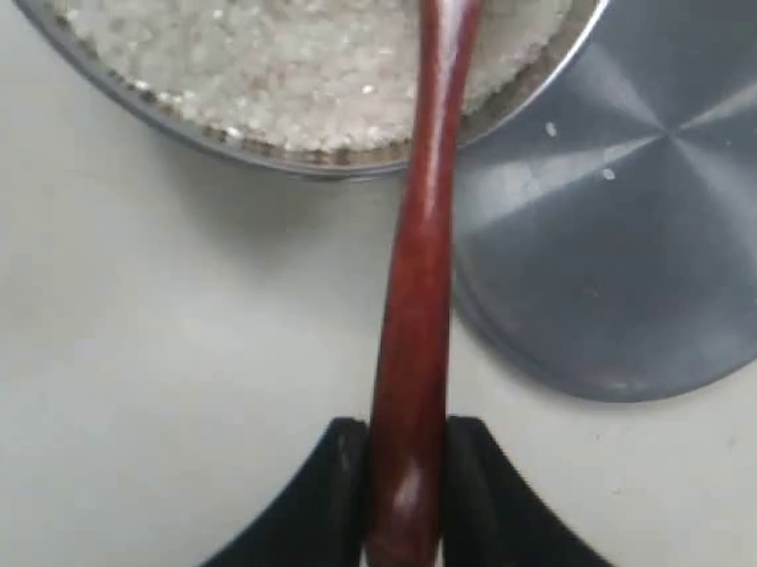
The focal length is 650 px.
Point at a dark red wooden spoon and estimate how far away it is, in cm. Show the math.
Location: (408, 400)
Opposite edges: (389, 290), (450, 295)
Size in pixels = √((450 - 389)² + (295 - 290)²) = 61 px
Physical size ≈ 1.0 cm
Distance = focal length · physical size / size in pixels = 650 · 1.0 / 61 = 10.7 cm
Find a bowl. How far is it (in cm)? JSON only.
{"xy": [344, 164], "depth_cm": 14.7}
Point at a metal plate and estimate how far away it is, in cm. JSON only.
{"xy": [644, 245], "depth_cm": 25.2}
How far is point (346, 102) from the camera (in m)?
0.146
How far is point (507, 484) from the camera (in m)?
0.092
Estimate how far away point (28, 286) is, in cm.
18.1
